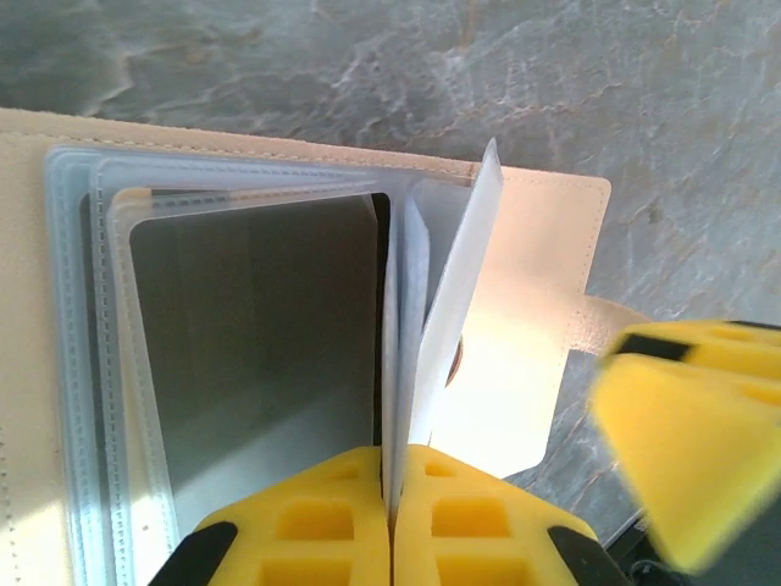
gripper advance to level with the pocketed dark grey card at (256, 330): 1.9 cm.
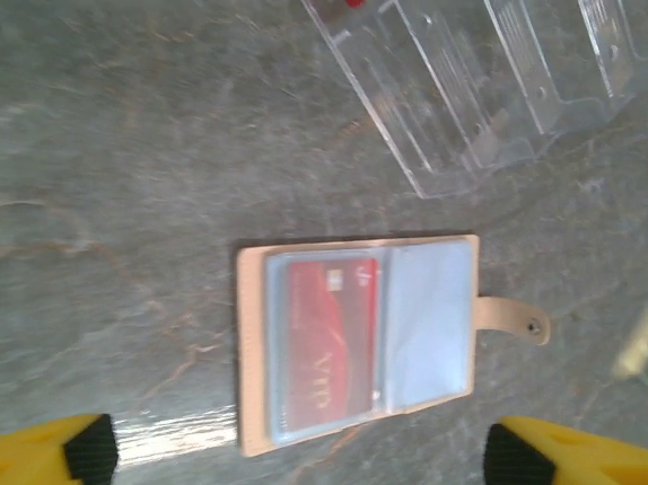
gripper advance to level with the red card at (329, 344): 12.0 cm.
